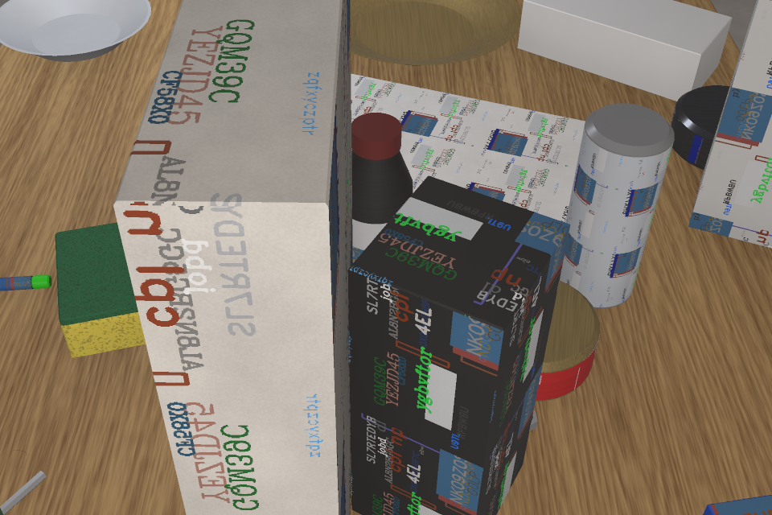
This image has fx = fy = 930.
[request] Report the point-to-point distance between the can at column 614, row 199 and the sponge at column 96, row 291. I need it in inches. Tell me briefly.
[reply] Roughly 12.8 inches in a straight line.
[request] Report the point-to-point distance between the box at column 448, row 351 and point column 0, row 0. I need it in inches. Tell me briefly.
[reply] Roughly 91.9 inches in a straight line.
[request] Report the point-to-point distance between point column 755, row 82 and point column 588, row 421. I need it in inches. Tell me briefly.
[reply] Roughly 9.7 inches in a straight line.
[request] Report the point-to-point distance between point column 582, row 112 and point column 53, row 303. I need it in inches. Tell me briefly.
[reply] Roughly 18.1 inches in a straight line.
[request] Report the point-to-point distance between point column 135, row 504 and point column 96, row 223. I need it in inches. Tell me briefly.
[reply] Roughly 9.8 inches in a straight line.
